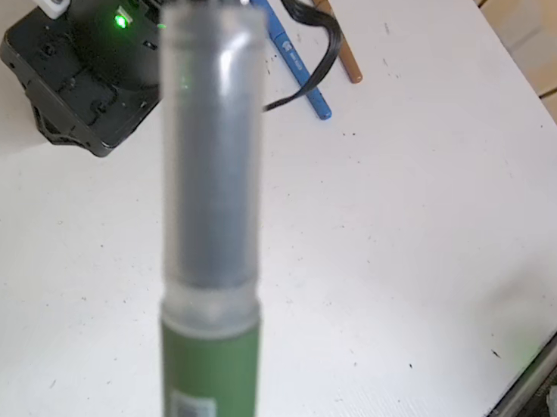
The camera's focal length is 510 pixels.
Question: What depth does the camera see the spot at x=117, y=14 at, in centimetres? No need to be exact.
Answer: 20

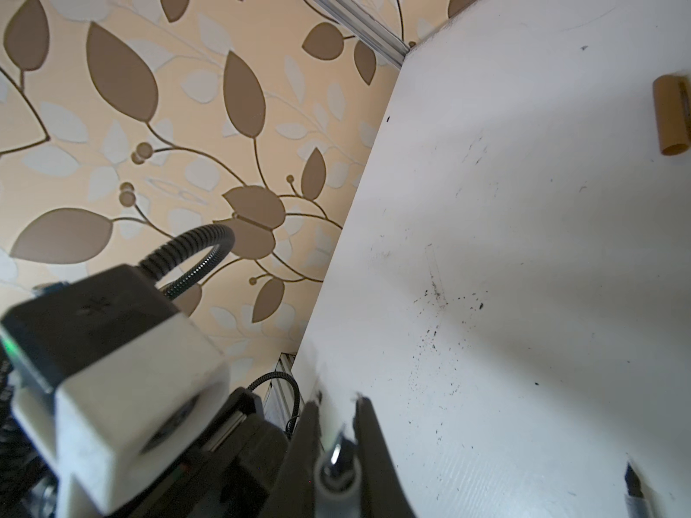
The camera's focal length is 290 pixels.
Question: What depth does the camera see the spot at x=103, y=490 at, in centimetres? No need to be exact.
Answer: 6

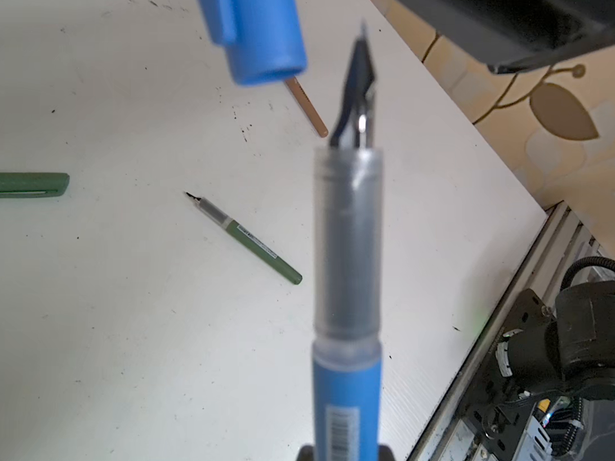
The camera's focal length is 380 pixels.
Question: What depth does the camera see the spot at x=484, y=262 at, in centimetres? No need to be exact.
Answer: 45

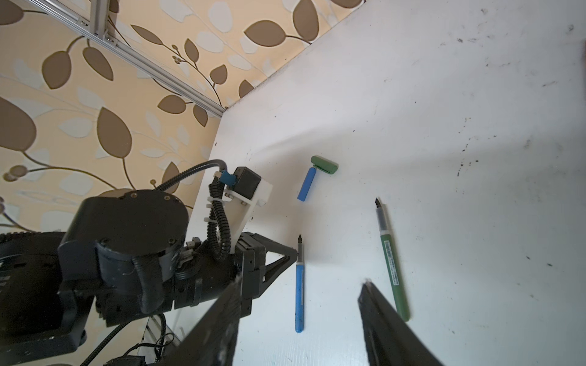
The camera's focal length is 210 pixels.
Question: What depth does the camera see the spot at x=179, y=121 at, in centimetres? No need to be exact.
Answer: 81

